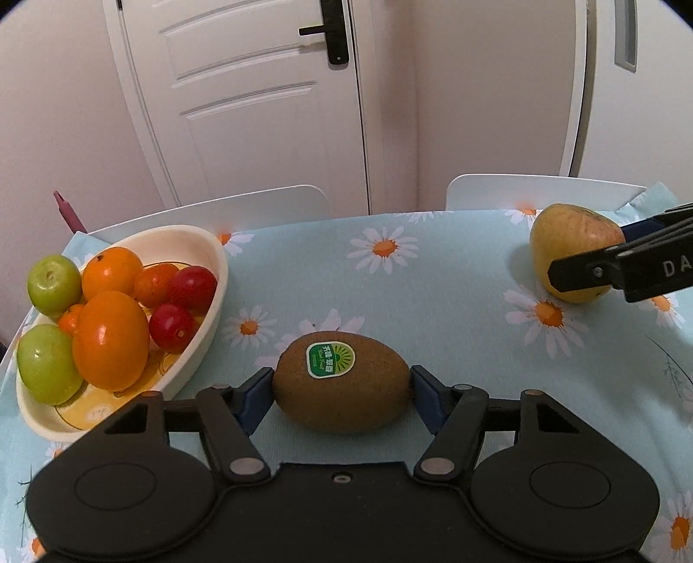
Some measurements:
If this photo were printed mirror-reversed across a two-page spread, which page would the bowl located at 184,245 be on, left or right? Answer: right
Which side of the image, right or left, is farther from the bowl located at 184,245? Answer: right
